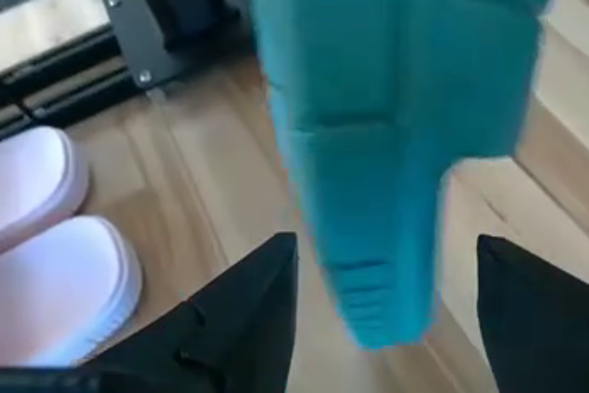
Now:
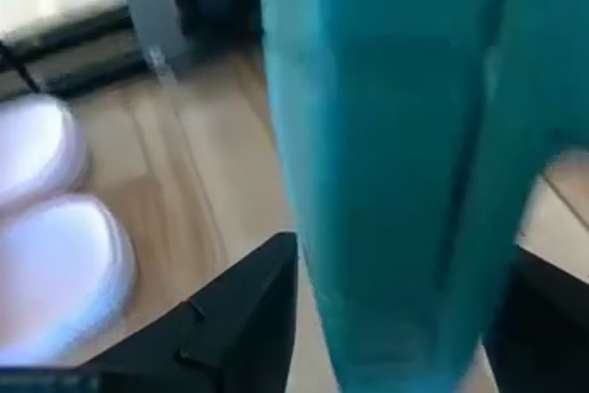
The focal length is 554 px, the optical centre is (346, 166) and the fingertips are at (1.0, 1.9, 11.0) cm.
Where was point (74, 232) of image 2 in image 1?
[83, 247]
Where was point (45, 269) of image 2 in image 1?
[60, 284]
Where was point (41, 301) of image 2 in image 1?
[59, 313]
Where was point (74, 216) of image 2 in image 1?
[82, 234]
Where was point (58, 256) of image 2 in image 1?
[71, 271]
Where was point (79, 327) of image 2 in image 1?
[95, 334]
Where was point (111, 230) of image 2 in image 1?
[117, 243]
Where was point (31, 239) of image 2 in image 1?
[45, 257]
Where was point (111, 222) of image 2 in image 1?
[116, 235]
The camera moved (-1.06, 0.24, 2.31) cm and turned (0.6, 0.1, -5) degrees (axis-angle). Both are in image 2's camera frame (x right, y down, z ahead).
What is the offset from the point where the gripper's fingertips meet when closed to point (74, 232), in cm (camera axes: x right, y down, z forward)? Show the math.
Same point in image 1: (83, 247)
Lens distortion: small
Without the rotation = (83, 247) rotated by (-0.6, -0.1, 5) degrees = (75, 230)
Parallax in y = 230 - 232 = -2 px, too small to triangulate
Depth by eye ≈ 30.0 cm
Right of the camera ≈ -14.9 cm
Down from the camera ≈ 3.6 cm
From the fingertips = (right, down, depth) - fingertips = (-14.9, 3.6, 30.0) - (1.0, 1.9, 11.0) = (-15.9, 1.7, 19.0) cm
Would closing now pinch that exact spot? no
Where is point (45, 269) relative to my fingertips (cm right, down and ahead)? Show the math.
Same point in image 1: (60, 284)
Lens distortion: small
Without the rotation = (60, 284) rotated by (-0.6, -0.1, 5) degrees = (49, 265)
Parallax in x = 49 - 45 = 4 px, too small to triangulate
Depth by eye ≈ 29.1 cm
Right of the camera ≈ -16.0 cm
Down from the camera ≈ 5.5 cm
From the fingertips = (right, down, depth) - fingertips = (-16.0, 5.5, 29.1) - (1.0, 1.9, 11.0) = (-17.0, 3.6, 18.1) cm
Would closing now pinch that exact spot? no
